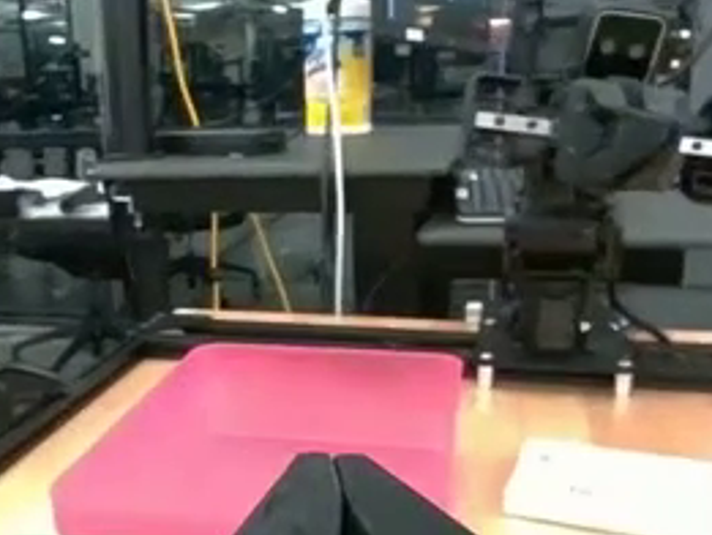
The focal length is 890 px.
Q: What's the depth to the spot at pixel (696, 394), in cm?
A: 75 centimeters.
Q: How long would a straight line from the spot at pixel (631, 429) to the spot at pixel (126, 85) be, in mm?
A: 829 millimeters.
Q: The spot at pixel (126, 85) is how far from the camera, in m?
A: 1.20 meters.
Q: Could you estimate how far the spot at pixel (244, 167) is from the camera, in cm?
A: 114 centimeters.
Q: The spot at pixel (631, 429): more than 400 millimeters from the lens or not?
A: Yes.
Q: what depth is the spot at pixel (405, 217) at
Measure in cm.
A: 113 centimeters.
